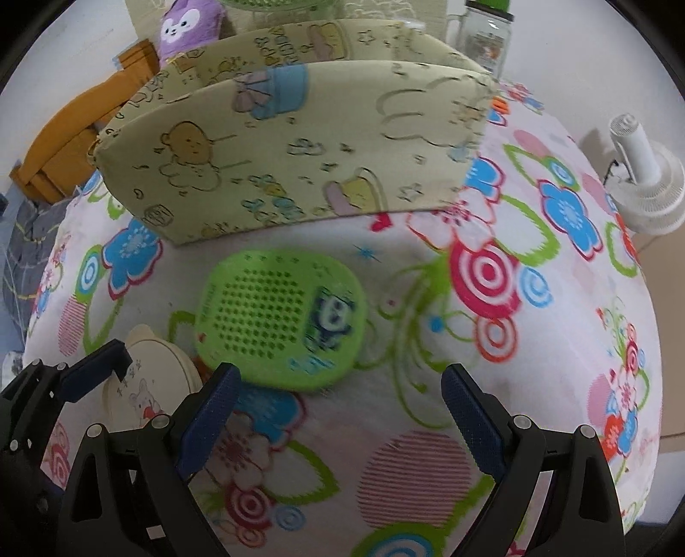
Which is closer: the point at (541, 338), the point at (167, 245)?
point at (541, 338)
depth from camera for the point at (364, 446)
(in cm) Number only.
11.0
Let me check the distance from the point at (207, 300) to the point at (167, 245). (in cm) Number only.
7.1
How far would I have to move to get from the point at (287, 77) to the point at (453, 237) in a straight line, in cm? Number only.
12.7
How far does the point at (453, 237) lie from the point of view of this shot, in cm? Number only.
15.0
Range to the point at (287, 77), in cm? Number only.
6.8
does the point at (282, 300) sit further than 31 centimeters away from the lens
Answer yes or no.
no
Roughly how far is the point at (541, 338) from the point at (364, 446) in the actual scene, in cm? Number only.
11.8
